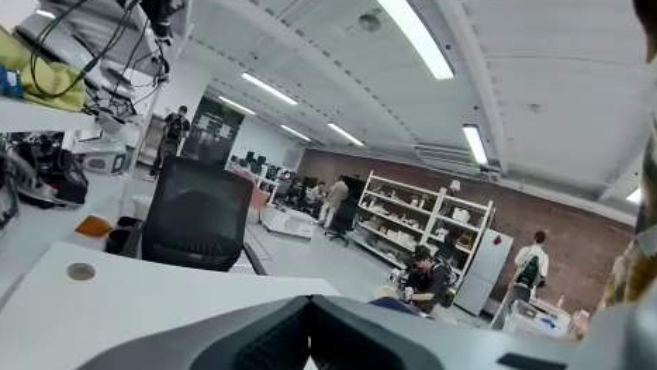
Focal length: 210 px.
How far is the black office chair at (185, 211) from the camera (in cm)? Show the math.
Actual size ≈ 47.0 cm
Opposite edges: (151, 206), (246, 222)
Size in pixels = √((246 - 151)² + (222 - 206)²) = 96 px
Distance = focal length · actual size / size in pixels = 210 · 47.0 / 96 = 102.8 cm
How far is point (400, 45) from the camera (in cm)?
200.9
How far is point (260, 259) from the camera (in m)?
2.498
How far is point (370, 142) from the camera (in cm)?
509.5
